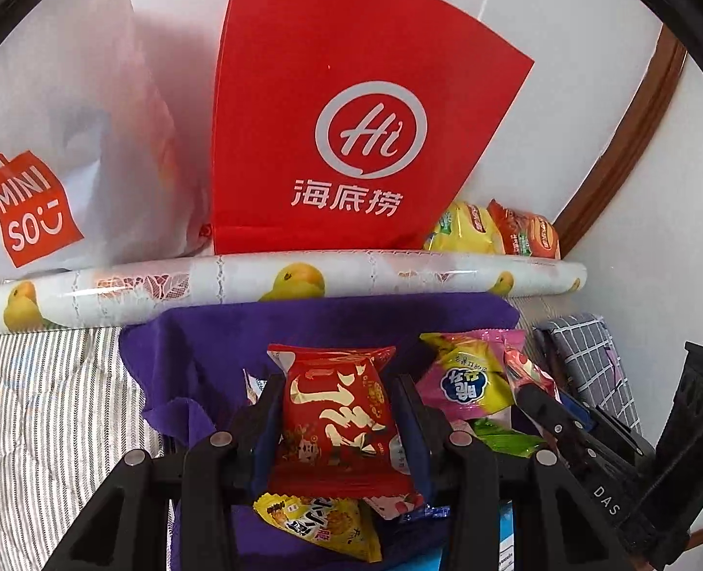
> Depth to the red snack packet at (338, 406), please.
101 millimeters
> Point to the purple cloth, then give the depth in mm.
(228, 348), 210 millimeters
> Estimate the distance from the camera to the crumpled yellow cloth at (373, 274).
No crumpled yellow cloth in this image
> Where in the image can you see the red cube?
Not visible
